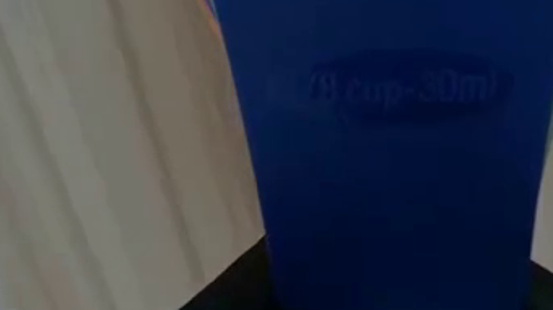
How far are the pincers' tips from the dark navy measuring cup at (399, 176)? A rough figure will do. 2 inches
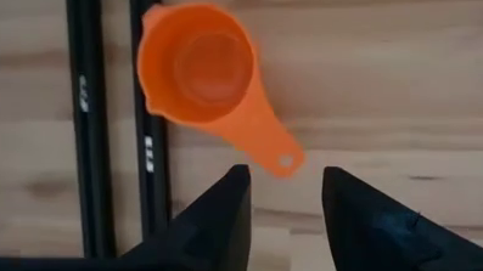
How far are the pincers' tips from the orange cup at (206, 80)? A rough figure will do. 9 inches
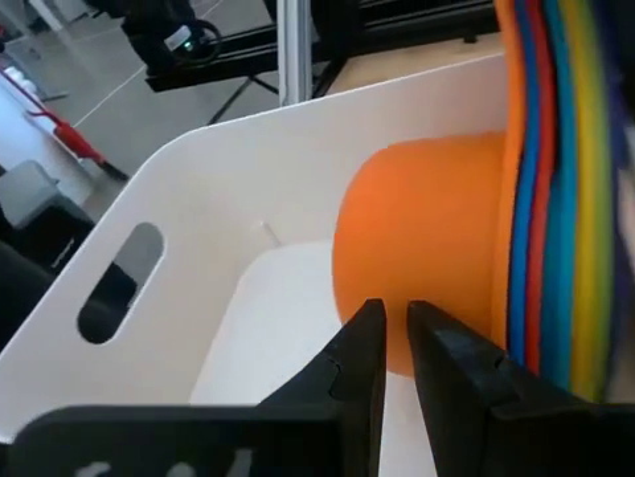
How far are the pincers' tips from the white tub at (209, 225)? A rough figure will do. 6 inches
